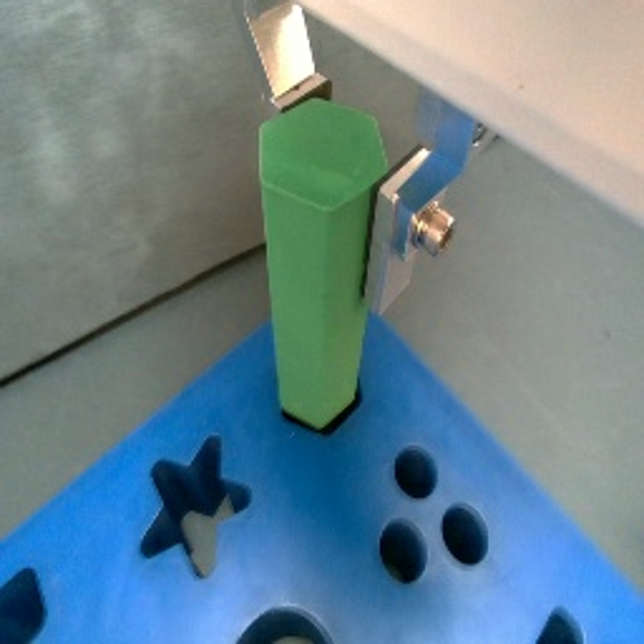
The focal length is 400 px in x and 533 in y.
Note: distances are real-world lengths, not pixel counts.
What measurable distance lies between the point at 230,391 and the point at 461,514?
114 millimetres

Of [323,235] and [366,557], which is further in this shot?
[366,557]

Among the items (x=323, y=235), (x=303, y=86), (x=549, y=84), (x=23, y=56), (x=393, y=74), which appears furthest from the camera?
(x=393, y=74)

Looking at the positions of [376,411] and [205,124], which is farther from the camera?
[205,124]

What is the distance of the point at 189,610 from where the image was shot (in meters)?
0.148

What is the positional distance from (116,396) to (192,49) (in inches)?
7.40

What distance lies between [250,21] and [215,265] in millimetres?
194

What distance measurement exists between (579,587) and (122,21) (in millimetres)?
342

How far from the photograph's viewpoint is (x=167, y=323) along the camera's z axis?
281mm

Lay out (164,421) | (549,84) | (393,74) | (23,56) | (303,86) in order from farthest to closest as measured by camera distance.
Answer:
(393,74)
(23,56)
(164,421)
(303,86)
(549,84)

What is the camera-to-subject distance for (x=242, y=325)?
27.9 centimetres

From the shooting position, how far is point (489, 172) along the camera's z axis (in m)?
0.362

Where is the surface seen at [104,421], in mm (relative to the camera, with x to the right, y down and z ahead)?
(-131, 45, 244)

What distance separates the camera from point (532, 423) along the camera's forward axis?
238 millimetres

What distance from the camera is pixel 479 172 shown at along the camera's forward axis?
0.362 metres

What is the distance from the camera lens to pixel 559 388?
250 mm

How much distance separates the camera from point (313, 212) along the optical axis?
0.353ft

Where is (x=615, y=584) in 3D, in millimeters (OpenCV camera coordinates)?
(115, 75, 149)

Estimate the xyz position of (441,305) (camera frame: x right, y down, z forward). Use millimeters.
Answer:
(92, -10, 285)

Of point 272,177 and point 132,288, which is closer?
point 272,177

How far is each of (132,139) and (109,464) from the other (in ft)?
0.567

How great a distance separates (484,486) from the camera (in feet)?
0.553

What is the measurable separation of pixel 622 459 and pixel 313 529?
7.51 inches
